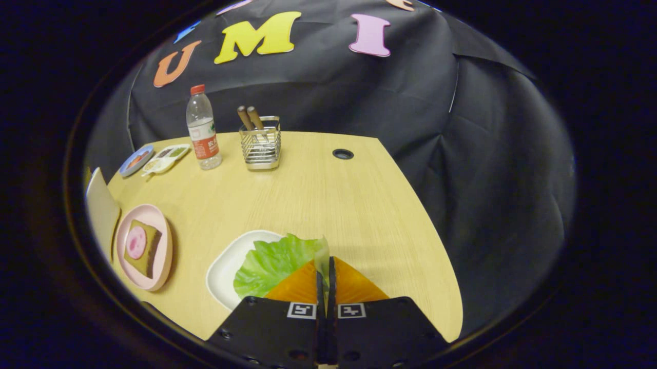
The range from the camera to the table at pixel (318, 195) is 11.9 inches.
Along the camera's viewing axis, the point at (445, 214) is 23.5 inches out.
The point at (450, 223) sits 22.0 inches from the camera.
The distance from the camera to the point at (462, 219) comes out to 19.5 inches.
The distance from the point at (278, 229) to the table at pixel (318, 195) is 4.1 inches.
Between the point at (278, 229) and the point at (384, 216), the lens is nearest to the point at (278, 229).
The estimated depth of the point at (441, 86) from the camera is 18.1 inches.
